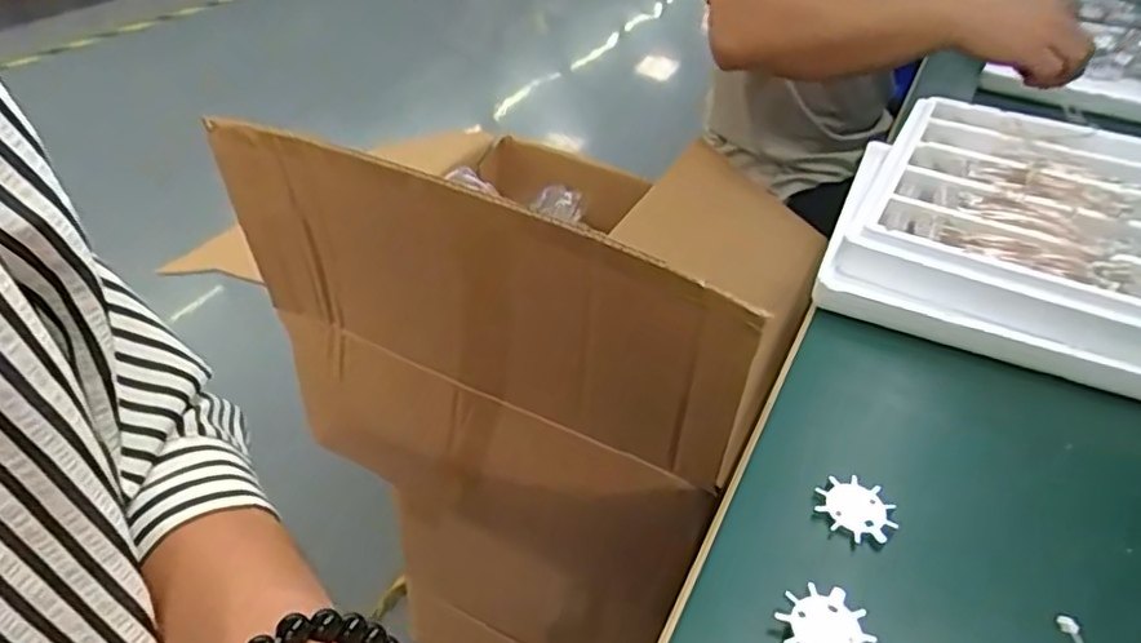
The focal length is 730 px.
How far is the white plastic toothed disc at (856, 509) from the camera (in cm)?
37.7
